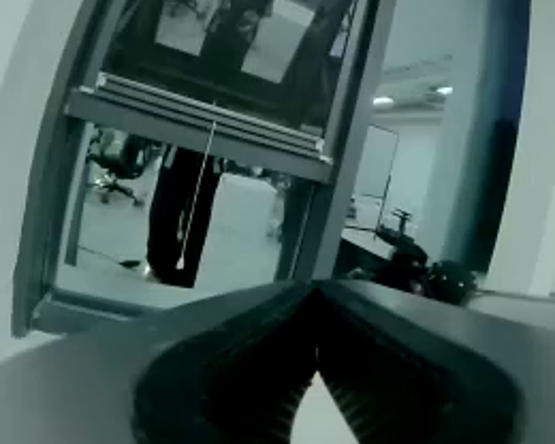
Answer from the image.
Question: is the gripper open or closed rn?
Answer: Looks closed, fingertips meeting

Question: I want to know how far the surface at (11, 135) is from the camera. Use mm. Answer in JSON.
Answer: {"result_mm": 523}

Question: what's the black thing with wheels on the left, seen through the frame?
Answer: An office chair

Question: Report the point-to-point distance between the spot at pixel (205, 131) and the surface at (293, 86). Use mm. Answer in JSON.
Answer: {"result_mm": 276}

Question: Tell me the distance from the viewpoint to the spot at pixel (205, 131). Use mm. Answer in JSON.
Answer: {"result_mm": 801}

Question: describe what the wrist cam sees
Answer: A dark gripper points toward a grey-framed window with a white cord hanging in front of it, and a bright room with an office chair is visible beyond.

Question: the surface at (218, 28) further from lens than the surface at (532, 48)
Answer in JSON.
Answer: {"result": false}

